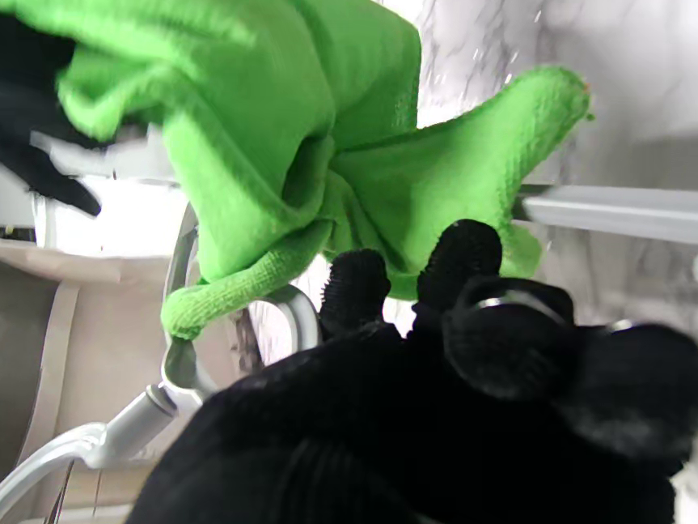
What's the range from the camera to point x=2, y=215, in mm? 4105 mm, roughly.
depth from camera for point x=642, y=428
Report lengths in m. Point x=642, y=428 sits about 0.074 m away.
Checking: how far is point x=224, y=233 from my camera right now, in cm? Somewhere near 17.9 cm.
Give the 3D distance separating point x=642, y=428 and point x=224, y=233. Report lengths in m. 0.151 m
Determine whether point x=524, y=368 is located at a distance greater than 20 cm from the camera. No.
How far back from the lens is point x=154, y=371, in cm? 70.5 cm.
